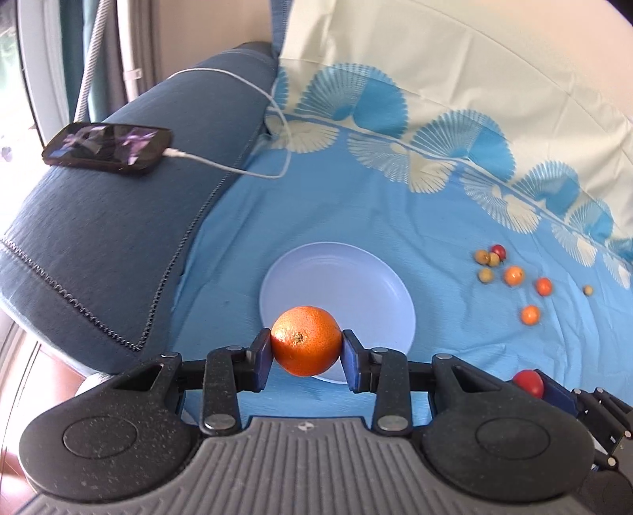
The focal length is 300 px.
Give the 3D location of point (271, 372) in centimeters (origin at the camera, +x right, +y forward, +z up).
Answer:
(-4.0, 30.2, -11.6)

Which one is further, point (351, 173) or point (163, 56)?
point (163, 56)

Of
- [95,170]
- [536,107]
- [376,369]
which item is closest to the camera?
[376,369]

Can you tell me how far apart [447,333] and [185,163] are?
40.3 cm

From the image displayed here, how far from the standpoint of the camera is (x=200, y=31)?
63.5cm

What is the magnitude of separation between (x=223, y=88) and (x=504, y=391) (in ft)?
1.675

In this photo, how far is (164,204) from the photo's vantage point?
28.2cm

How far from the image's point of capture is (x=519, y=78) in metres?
0.443

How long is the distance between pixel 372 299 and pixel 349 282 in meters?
0.038

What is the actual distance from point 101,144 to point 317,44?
1.564 feet

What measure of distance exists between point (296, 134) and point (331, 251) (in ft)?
1.092

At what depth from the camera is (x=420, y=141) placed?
0.601 metres

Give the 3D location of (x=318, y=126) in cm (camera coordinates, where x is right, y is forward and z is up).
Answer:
(2.2, 61.2, 31.1)

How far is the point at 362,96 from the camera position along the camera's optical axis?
1.840ft

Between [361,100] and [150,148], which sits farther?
[361,100]

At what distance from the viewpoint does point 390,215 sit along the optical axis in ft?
1.597

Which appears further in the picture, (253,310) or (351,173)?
(351,173)

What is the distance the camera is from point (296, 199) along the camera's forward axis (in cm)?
47.3

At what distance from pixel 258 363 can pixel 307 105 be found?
61.0 cm

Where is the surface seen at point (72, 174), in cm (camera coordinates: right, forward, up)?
(-23.9, 21.6, 9.2)

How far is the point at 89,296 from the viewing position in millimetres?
193

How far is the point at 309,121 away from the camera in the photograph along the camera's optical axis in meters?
0.606

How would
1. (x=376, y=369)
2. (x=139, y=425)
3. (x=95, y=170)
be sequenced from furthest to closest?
1. (x=95, y=170)
2. (x=376, y=369)
3. (x=139, y=425)
